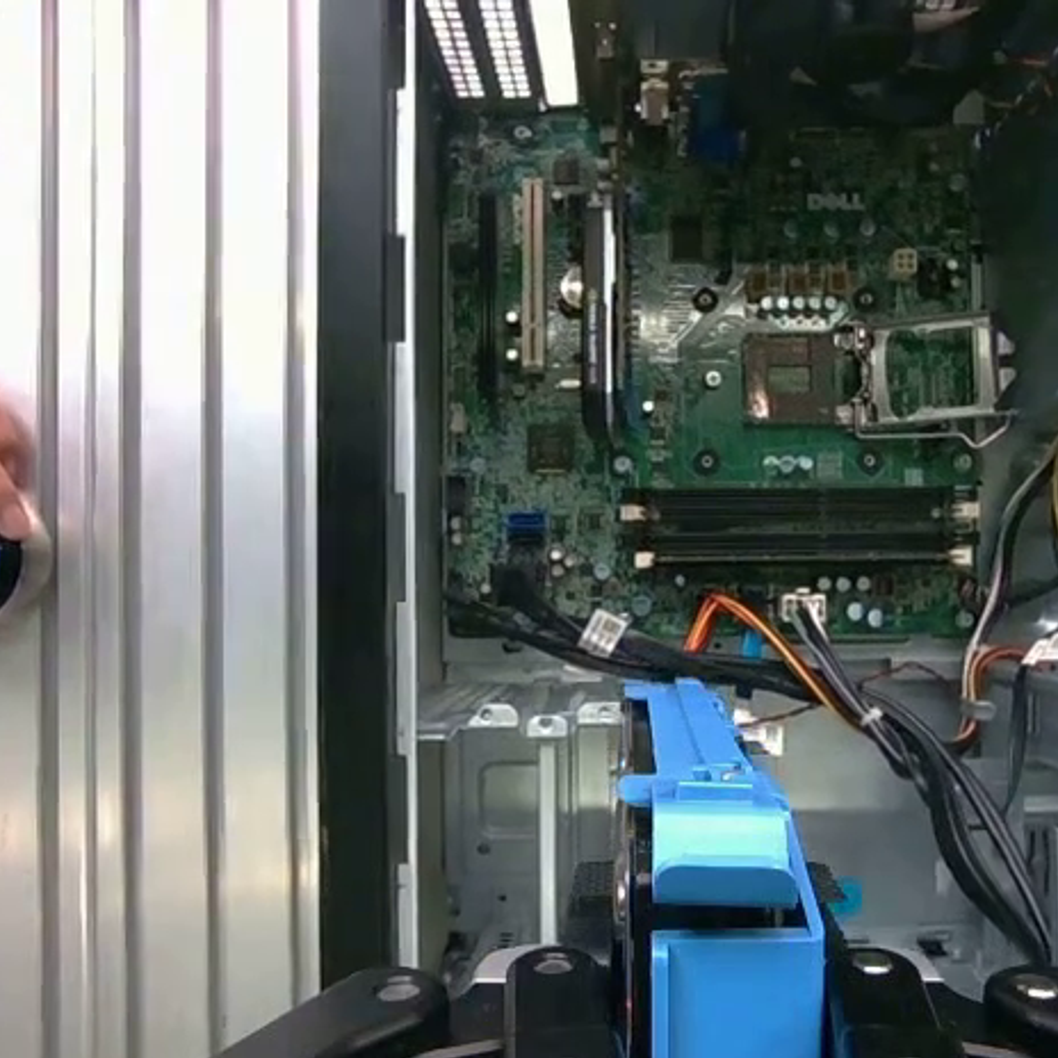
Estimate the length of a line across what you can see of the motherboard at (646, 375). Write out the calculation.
Actual size ~ 24.2 cm
Endpoints: (448, 373), (993, 381)
Apparent size = sqrt((993 - 448)**2 + (381 - 373)**2) = 545 px
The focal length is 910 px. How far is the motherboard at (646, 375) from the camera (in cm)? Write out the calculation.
Distance from the camera = focal length * actual size / apparent size = 910 * 24.2 / 545 = 40.4 cm
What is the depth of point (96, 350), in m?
0.434
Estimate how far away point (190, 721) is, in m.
0.429
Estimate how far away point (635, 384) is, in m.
0.416
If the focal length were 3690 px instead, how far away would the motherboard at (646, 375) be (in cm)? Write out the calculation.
Distance from the camera = focal length * actual size / apparent size = 3690 * 24.2 / 545 = 163.8 cm
